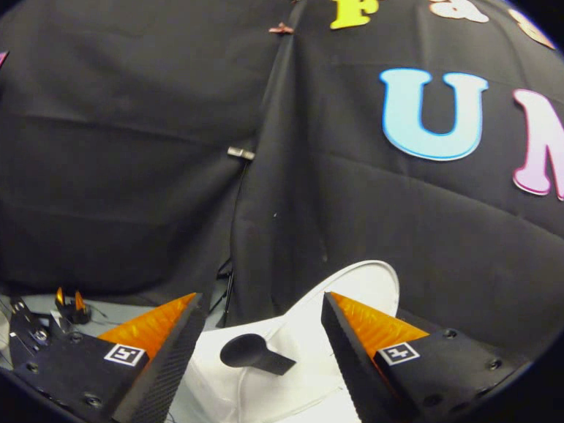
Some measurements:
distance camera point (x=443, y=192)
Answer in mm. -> Looks like 525mm.
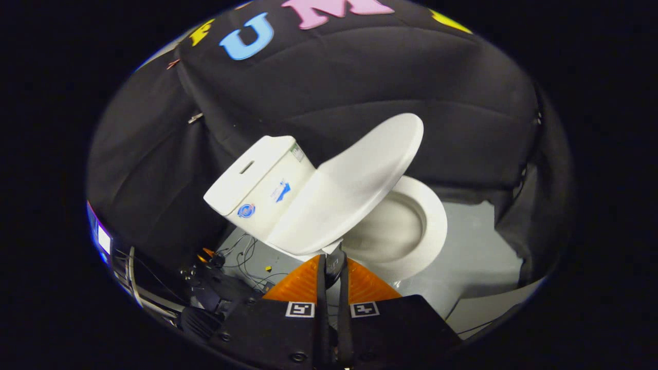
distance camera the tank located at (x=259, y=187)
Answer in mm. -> Looks like 428mm.
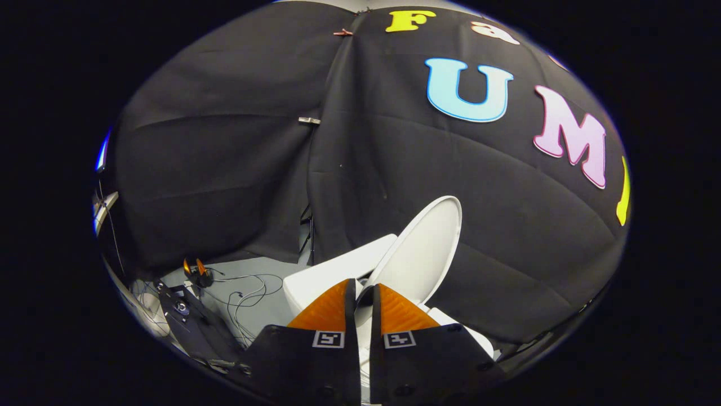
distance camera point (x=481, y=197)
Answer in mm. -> Looks like 528mm.
